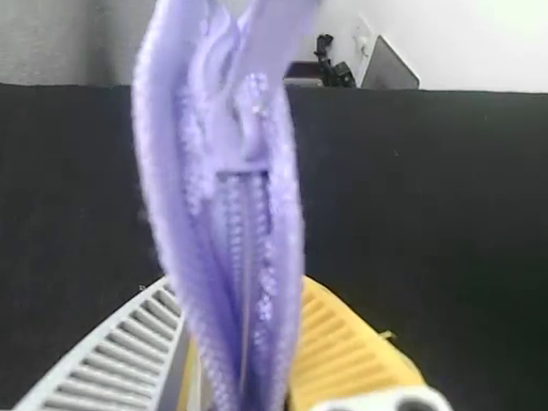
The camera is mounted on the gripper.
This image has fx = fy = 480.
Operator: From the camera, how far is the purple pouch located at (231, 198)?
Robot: The scene depth at the purple pouch located at (231, 198) is 79mm.
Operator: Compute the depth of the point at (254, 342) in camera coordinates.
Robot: The depth of the point at (254, 342) is 85mm.
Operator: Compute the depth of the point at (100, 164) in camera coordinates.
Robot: The range from the camera to the point at (100, 164) is 372mm.
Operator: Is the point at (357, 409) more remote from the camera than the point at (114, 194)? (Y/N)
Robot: N
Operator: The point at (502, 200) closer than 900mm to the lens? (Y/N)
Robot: Y
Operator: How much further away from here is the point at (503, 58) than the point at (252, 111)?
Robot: Behind the point at (252, 111), at a greater camera distance, sits the point at (503, 58), by 717mm.
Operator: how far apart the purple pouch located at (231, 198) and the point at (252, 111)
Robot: Measured point to point, the purple pouch located at (231, 198) and the point at (252, 111) are 15mm apart.
